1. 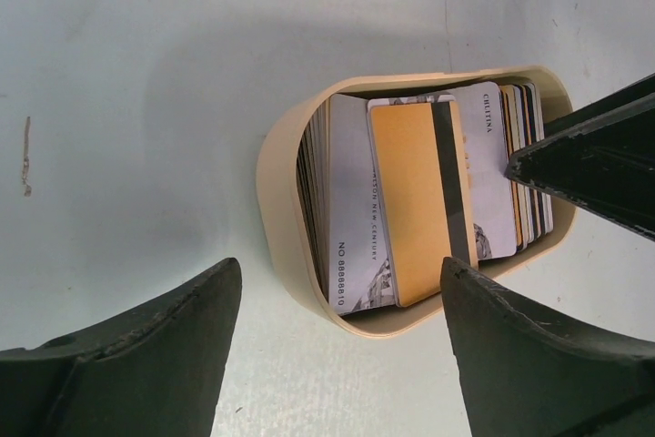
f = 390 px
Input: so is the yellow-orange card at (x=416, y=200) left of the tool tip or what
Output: No.
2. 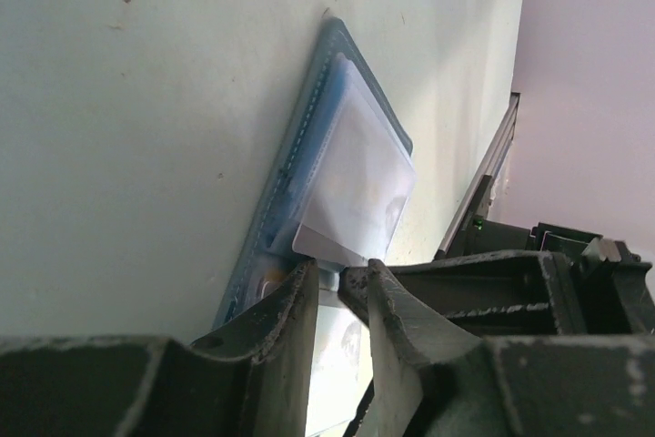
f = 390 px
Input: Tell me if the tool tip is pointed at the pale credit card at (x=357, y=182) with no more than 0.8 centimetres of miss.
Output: No.
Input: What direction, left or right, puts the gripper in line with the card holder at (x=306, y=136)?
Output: Left, as far as I can tell.
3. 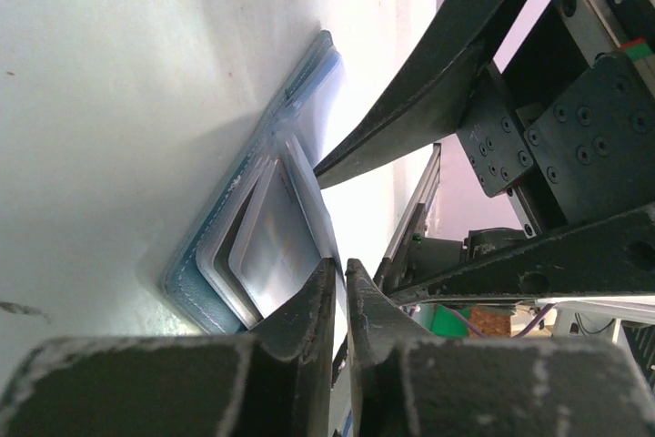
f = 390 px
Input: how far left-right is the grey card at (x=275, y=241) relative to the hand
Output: It's 2.7 centimetres to the left.
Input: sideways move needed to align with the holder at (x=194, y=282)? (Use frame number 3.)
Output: About 4.7 centimetres to the left.
